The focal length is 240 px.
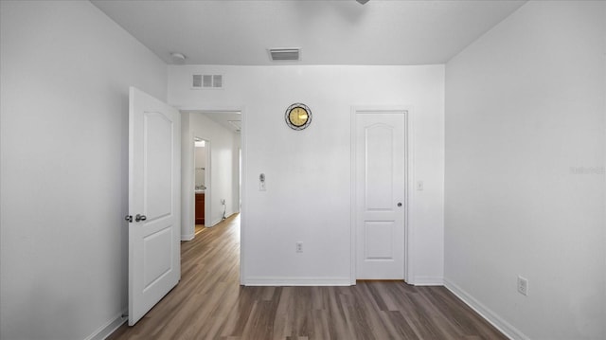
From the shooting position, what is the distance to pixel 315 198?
2832 millimetres

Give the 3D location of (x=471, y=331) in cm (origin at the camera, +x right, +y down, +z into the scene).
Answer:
(141, 135, 199)

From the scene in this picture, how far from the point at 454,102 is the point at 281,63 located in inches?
79.1

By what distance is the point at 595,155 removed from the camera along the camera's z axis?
1.39m

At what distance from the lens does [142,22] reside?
2.05 metres

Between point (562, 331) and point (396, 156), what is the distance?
74.6 inches

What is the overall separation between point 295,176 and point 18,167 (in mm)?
2143

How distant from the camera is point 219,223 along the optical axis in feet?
19.8

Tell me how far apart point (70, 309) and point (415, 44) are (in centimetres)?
362

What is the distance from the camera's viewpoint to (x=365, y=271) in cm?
289

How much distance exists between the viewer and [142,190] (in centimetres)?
212

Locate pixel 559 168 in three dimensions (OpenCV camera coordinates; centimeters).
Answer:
(170, -1, 157)

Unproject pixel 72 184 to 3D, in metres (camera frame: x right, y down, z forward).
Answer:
(-1.61, 0.10, 1.66)

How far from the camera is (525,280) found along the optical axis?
1.80m

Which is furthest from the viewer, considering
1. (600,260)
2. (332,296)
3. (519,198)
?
(332,296)

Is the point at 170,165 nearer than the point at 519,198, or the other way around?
the point at 519,198

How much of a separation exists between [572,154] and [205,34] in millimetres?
2967

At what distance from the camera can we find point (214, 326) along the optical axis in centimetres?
204

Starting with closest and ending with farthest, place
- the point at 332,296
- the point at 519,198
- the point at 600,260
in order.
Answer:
the point at 600,260, the point at 519,198, the point at 332,296

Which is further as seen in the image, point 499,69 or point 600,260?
point 499,69

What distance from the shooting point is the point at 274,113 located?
9.31 ft

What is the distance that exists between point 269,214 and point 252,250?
0.47 meters
